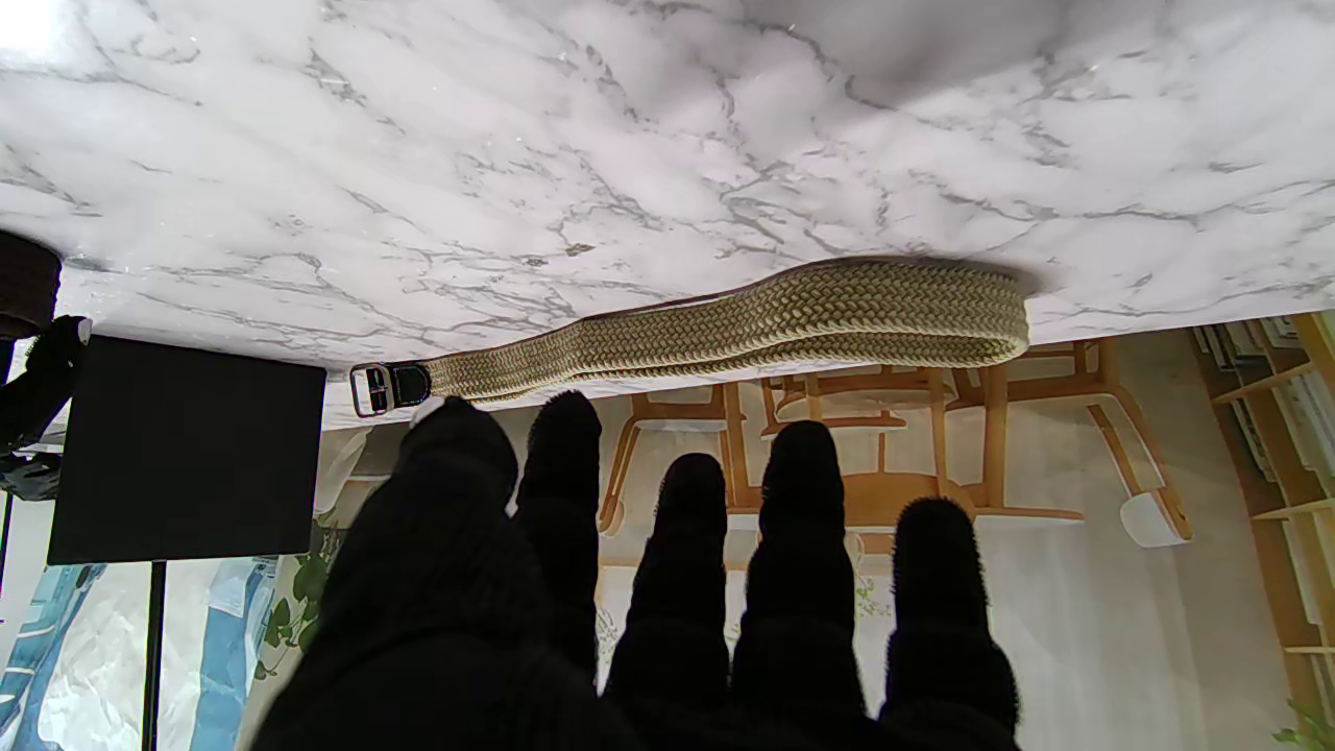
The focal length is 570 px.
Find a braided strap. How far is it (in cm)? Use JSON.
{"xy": [882, 311], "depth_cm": 24.7}
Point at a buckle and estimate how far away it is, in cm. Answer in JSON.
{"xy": [372, 384], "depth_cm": 44.3}
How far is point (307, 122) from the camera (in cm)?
16.1
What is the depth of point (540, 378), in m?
0.36
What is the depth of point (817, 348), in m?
0.30
